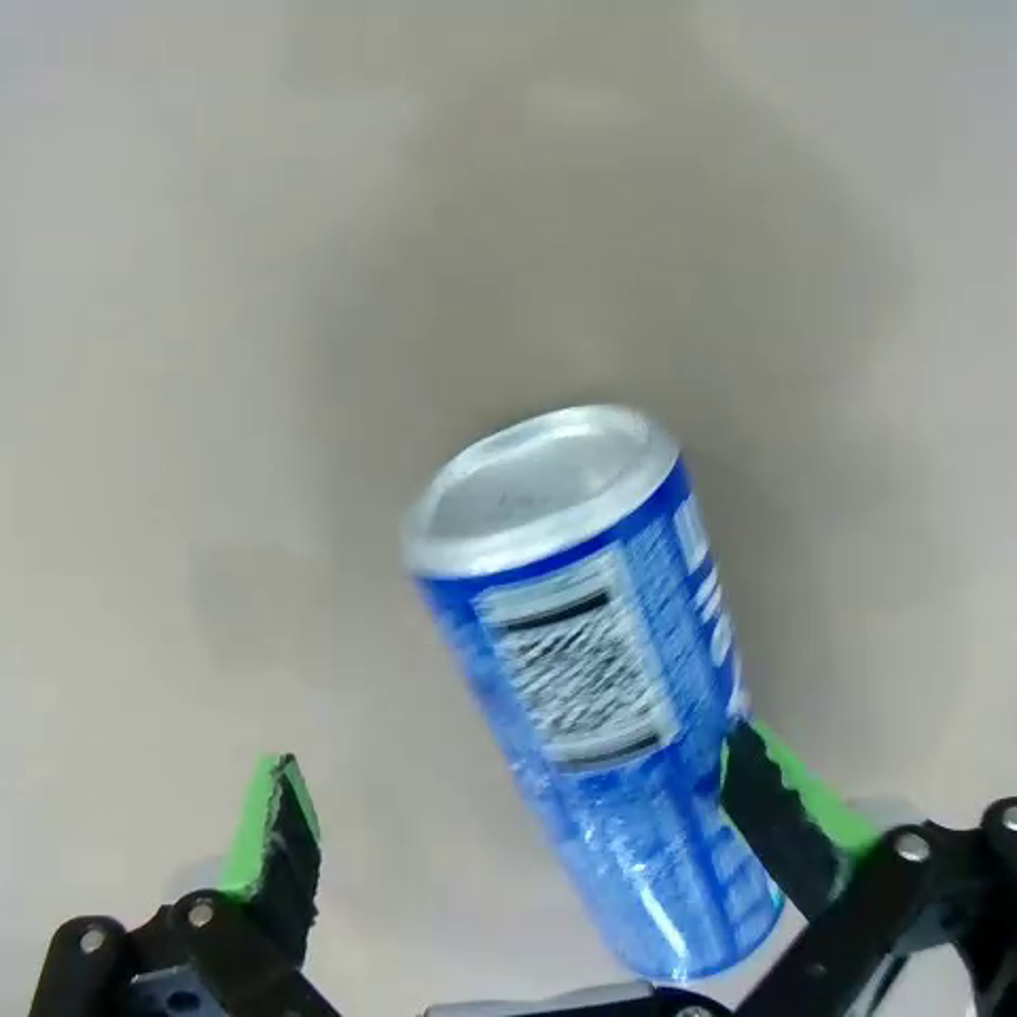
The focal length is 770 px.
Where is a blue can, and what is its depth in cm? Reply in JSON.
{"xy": [594, 657], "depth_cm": 11.9}
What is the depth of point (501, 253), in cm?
14.4
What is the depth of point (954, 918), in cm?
7.7
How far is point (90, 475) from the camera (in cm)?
16.7
